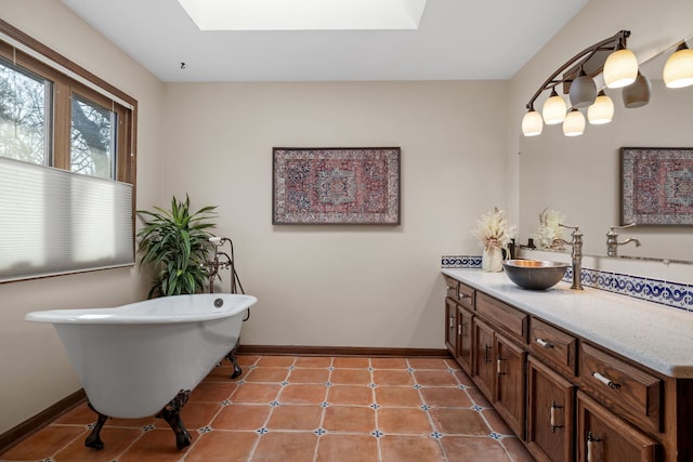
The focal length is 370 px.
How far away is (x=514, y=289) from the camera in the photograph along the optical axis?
7.18 feet

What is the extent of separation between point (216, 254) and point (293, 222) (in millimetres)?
730

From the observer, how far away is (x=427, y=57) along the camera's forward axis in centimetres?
291

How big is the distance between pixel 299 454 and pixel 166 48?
9.66 ft

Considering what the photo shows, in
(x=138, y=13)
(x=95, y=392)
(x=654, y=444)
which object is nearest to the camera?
(x=654, y=444)

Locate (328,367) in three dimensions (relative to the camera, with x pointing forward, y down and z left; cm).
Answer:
(309, 115, 15)

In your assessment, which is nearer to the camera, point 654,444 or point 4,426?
point 654,444

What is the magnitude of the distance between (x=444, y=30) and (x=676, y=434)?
248 centimetres

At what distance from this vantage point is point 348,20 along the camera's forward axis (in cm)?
251

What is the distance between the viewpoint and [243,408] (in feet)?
7.85

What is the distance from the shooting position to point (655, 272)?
69.2 inches

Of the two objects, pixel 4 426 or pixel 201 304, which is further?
pixel 201 304

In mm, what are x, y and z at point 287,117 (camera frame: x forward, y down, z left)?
(3383, -1047, 544)

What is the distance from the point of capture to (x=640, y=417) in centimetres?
108

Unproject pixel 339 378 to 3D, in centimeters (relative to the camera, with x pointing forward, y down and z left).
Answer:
(287, 115, 6)

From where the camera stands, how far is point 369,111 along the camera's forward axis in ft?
11.0

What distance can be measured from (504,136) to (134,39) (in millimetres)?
3096

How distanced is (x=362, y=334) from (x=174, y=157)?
2.40 metres

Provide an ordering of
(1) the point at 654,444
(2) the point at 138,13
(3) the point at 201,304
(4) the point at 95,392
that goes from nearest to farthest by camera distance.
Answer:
(1) the point at 654,444 → (4) the point at 95,392 → (2) the point at 138,13 → (3) the point at 201,304

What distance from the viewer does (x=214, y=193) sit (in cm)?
340

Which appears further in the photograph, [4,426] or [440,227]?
[440,227]

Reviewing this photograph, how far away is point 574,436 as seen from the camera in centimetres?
139

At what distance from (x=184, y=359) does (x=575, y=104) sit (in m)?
2.51
